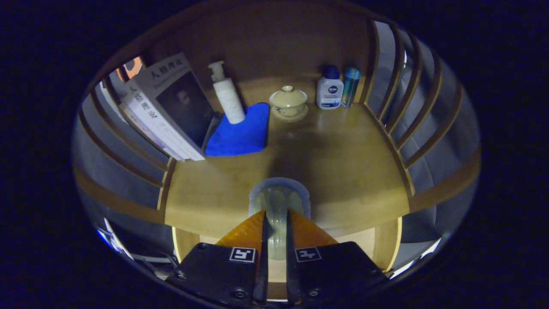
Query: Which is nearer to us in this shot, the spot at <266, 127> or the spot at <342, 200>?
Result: The spot at <342, 200>.
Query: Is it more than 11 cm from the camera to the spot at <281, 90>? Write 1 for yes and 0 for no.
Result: 1
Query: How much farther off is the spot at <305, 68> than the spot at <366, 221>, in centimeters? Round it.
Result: 7 cm.
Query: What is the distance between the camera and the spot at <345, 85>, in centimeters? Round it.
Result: 26 cm.
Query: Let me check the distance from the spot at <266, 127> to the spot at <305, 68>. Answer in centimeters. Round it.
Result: 18 cm.
